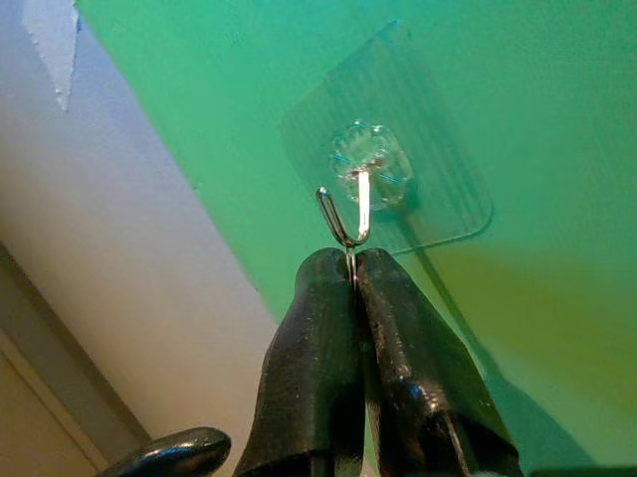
Query: Please tell me the depth of the surface at (450,347) as seen from the camera. Use a full sentence.
Result: The distance between the lens and the surface at (450,347) is 67 mm.
Query: Please tell me the depth of the surface at (607,86) as seen from the camera. Use a full sentence.
Result: The distance between the lens and the surface at (607,86) is 73 mm.
Query: Please tell me the depth of the surface at (357,41) as seen from the camera. Use a full sentence.
Result: The distance between the lens and the surface at (357,41) is 96 mm.
Query: Please tell me the depth of the surface at (437,344) as seen from the camera. Use a full sentence.
Result: The distance between the lens and the surface at (437,344) is 65 mm.
Query: Please tell me the depth of the surface at (151,105) as seen from the camera. Use a full sentence.
Result: The distance between the lens and the surface at (151,105) is 166 mm.
Query: Please tell me the depth of the surface at (524,156) as seen from the camera. Use a full sentence.
Result: The distance between the lens and the surface at (524,156) is 86 mm.
Query: If I drew a straight line from the surface at (607,86) to the surface at (357,41), how long would it be? Use a full sentence.
Result: The vector from the surface at (607,86) to the surface at (357,41) has a length of 53 mm.
Query: What is the distance between the surface at (450,347) and the surface at (151,105), measured point to point? Use a full sentence.
Result: The segment joining the surface at (450,347) and the surface at (151,105) has a length of 153 mm.
